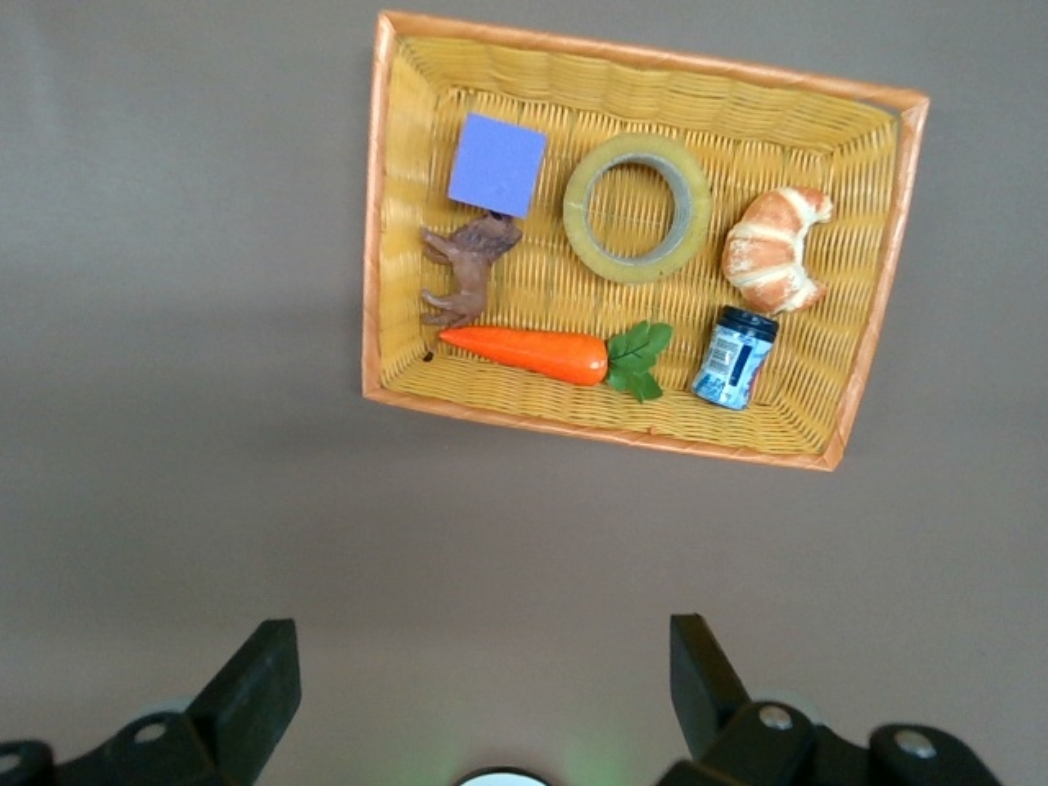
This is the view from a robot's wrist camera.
Operator: Is it a mistake to think the tape is smaller in real life than the yellow basket at pixel (762,126)?
Robot: No.
Operator: Could the gripper sweep through the whole left half of the photo and hit the croissant?
Robot: No.
Operator: Before grasping, the arm should get the yellow basket at pixel (762,126) into the image centre. Should the camera yaw right or left?
Robot: Right.
Operator: Standing equally far from each, which of the tape or the yellow basket at pixel (762,126) would call for the shorter focal length to fill the shot?
Robot: The yellow basket.
Operator: Hit the yellow basket at pixel (762,126) sideways toward the nearest side edge of the frame. Which way is that, left or right?
Robot: Right.
